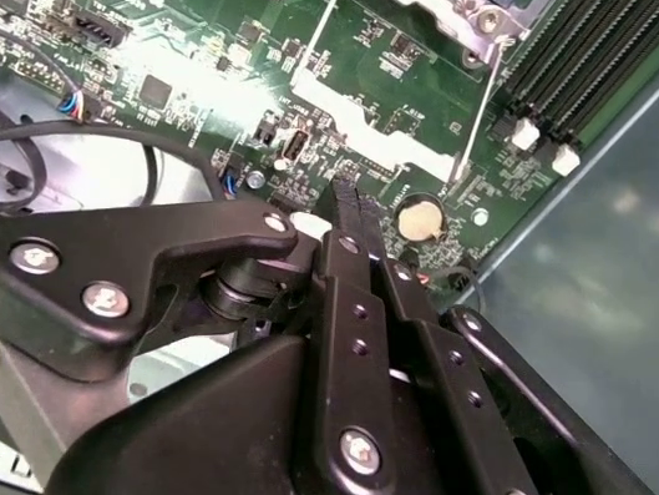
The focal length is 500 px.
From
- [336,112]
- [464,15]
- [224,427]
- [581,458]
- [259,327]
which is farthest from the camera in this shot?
[336,112]

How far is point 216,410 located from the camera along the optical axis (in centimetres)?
6.6

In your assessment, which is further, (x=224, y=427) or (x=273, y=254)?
(x=273, y=254)

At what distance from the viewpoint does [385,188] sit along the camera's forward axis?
218 millimetres

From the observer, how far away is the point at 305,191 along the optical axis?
218mm

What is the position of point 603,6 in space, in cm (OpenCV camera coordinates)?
(9.6, -8.5, 17.8)

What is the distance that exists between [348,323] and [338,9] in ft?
0.444

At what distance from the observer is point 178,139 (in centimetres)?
20.5

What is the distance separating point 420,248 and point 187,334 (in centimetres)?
15.1

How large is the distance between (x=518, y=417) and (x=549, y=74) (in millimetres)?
138

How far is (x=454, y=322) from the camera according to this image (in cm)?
12.1

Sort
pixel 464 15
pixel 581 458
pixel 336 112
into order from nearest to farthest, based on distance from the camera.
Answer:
pixel 581 458
pixel 464 15
pixel 336 112

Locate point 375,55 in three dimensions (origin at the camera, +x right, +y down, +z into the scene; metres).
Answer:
(0.017, -0.072, 0.188)

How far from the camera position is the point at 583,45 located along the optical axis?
184 mm

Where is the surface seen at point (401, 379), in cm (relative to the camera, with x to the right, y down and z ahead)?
(1.4, 2.6, 9.6)

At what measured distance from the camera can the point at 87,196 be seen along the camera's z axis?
0.233m

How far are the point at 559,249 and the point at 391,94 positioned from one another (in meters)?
0.093

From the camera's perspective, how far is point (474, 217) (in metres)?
0.224

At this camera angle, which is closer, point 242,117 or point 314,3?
point 314,3

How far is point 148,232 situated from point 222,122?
125 mm

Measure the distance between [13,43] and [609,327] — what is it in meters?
0.258

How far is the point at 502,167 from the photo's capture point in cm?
21.3

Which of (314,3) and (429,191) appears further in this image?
(429,191)
